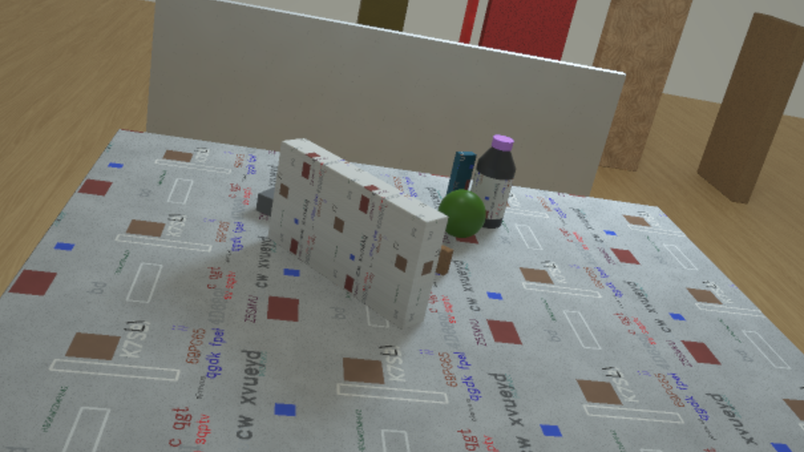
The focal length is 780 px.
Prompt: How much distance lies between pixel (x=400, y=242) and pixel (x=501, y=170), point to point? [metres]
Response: 0.329m

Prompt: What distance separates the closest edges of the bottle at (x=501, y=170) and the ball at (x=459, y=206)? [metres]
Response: 0.023m

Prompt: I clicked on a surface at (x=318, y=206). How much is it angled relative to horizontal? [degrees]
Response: 90°

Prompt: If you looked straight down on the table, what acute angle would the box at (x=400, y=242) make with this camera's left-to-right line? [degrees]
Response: 44°

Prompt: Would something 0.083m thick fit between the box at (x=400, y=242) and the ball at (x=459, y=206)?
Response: yes

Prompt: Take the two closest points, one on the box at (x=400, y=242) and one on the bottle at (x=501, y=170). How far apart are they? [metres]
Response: 0.268m

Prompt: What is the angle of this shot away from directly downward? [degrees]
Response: 66°

